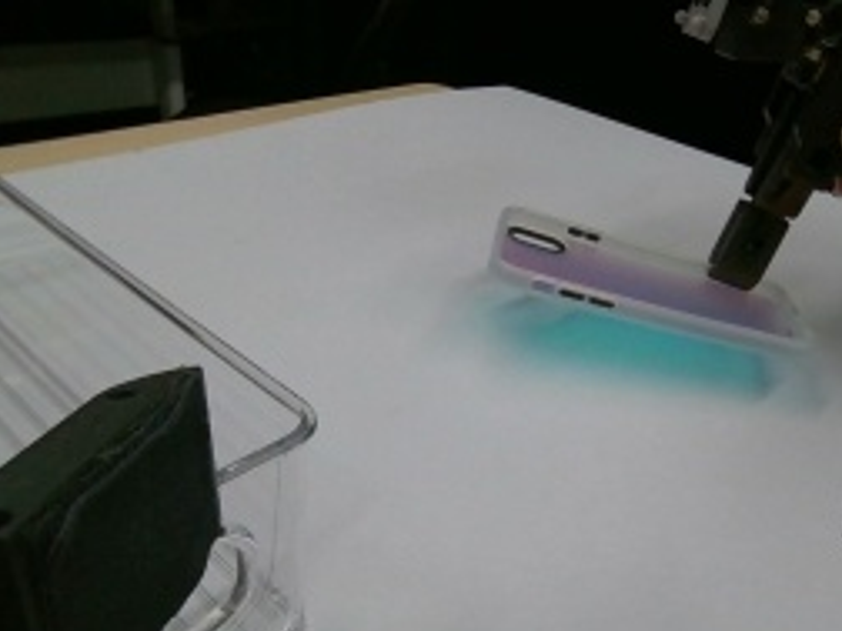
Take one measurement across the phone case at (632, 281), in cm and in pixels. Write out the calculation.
Actual span: about 14.9 cm
Endpoints: (497, 240), (807, 335)
Apparent span = sqrt((807 - 497)^2 + (335 - 240)^2) = 324 px
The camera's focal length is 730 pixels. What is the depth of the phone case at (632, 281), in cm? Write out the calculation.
Depth = focal length * actual span / apparent span = 730 * 14.9 / 324 = 33.6 cm
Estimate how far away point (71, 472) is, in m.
0.070
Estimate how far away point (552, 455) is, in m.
0.280
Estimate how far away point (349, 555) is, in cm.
22.7
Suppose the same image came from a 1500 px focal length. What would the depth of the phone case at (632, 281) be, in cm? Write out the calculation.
Depth = focal length * actual span / apparent span = 1500 * 14.9 / 324 = 69.0 cm
